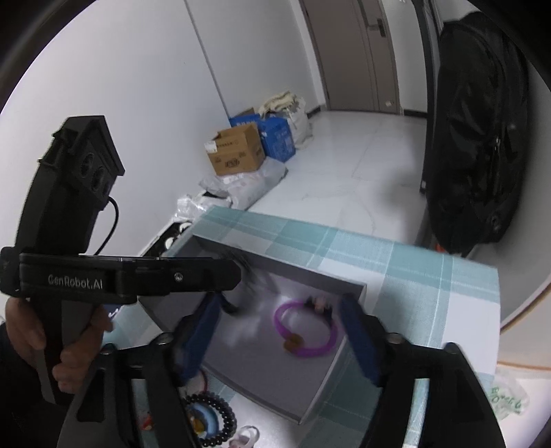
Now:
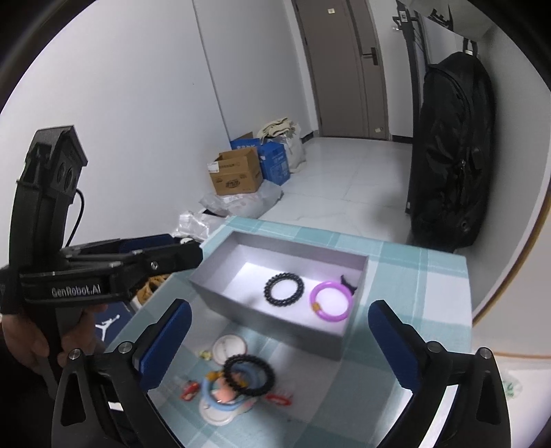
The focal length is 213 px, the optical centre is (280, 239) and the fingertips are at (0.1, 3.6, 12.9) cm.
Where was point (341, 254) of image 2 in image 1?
[330, 279]
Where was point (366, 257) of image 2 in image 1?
[364, 283]
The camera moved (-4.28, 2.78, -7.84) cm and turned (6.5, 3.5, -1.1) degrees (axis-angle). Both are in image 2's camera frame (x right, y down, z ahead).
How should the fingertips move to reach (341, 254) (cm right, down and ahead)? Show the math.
Same point in image 1: (330, 279)
Lens distortion: small
Without the rotation = (330, 279) rotated by (-6.5, -3.5, 1.1) degrees = (317, 305)
Shift in y = 305 - 254 = 51 px
Pixels from centre = 305 - 239 = 66 px
Depth = (focal length × move down - pixels from centre × move ahead) / shift = (213 × 2.78 - 66 × (-7.84)) / 51 = (592.14 - (-517.44)) / 51 = 1109.58 / 51 = 21.8 cm
Right of the camera ≈ 6.5 cm
Down from the camera ≈ 1.6 cm
From the fingertips = (right, down, depth) - fingertips = (6.5, 1.6, 21.8) - (0.1, 3.6, 12.9) = (6.4, -2.0, 8.9) cm
Is that point where the fingertips would close? no
